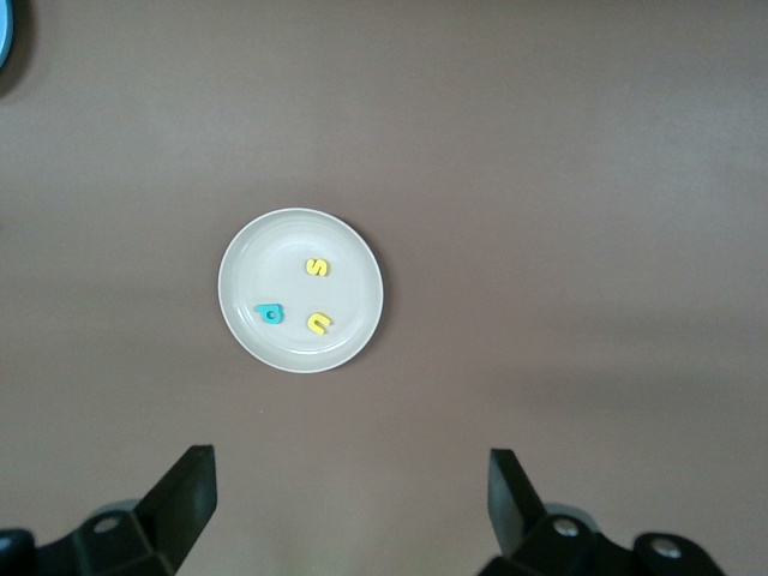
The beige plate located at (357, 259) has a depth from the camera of 547 millimeters.
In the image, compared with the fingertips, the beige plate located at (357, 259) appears higher.
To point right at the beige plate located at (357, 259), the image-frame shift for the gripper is up.
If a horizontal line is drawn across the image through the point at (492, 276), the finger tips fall below it.
